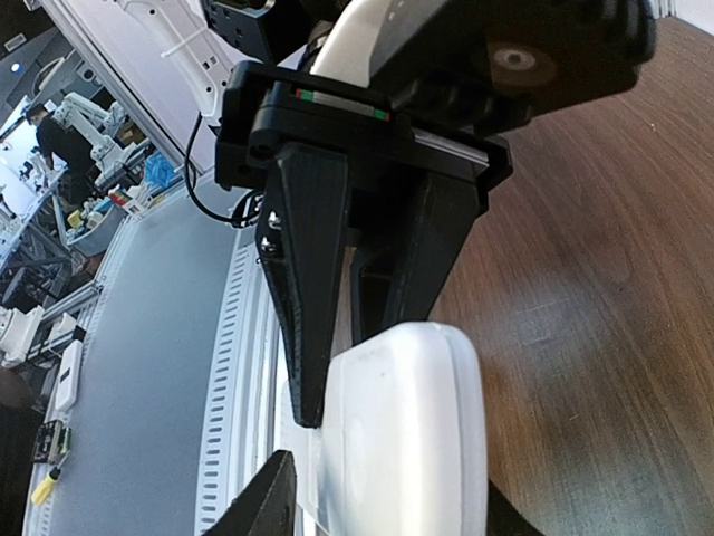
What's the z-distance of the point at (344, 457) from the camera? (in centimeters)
8.0cm
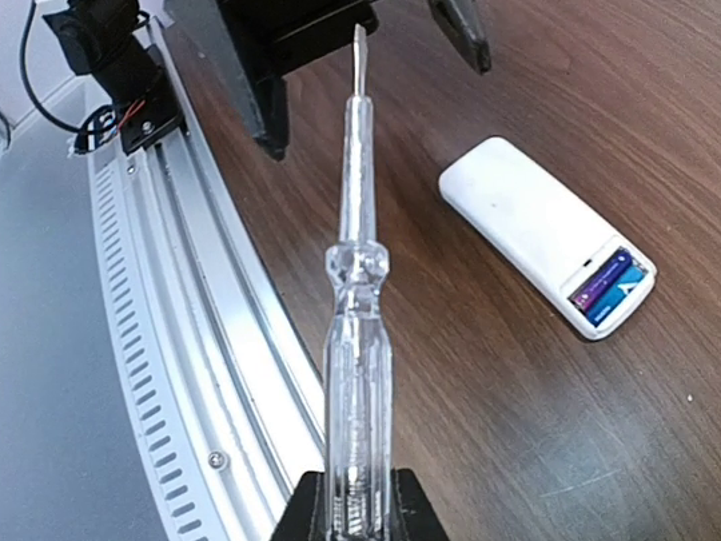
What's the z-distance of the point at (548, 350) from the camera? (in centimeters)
21.7cm
